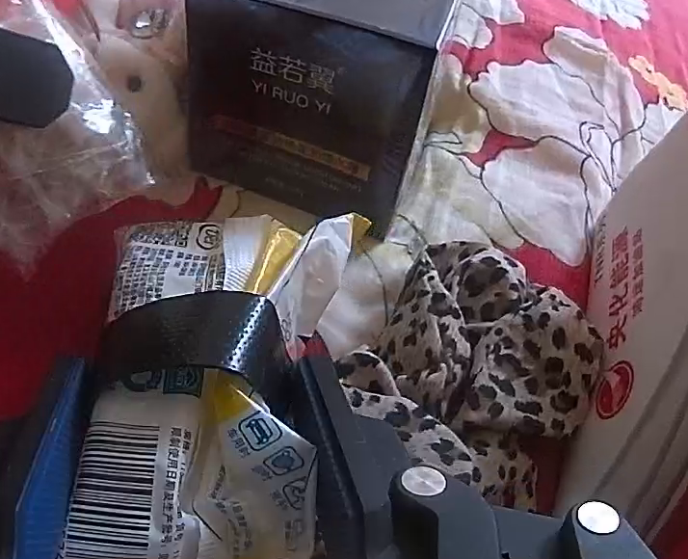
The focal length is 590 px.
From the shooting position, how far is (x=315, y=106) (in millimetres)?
166

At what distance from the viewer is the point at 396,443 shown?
96 millimetres

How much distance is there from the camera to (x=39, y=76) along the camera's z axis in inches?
4.14

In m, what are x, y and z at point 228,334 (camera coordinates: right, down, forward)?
(-0.021, 0.010, 0.107)

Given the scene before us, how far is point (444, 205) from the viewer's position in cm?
20.2

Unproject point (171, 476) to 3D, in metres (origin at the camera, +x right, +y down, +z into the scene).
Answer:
(-0.029, 0.036, 0.099)

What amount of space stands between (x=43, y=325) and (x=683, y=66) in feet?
1.169

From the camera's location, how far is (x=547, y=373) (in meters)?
0.155

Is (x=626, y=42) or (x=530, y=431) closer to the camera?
(x=530, y=431)

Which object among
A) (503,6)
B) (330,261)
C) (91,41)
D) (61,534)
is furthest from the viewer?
(503,6)

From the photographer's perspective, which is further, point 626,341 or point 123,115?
point 626,341

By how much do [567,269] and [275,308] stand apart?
0.389ft

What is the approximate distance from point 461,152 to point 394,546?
0.170 metres

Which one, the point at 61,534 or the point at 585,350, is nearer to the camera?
the point at 61,534

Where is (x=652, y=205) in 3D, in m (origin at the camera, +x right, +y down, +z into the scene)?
(0.096, -0.019, 0.164)

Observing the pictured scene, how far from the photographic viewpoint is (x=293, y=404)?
11.3 centimetres

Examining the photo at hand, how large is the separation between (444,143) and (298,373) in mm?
136

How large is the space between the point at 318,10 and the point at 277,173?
57mm

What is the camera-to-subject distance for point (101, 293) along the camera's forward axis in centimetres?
15.8

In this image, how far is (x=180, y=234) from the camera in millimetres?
130

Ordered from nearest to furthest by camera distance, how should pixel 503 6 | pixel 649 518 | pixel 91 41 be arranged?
pixel 649 518
pixel 91 41
pixel 503 6

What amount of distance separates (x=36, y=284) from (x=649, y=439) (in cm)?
16.7

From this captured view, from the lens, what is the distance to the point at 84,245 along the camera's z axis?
0.165 m
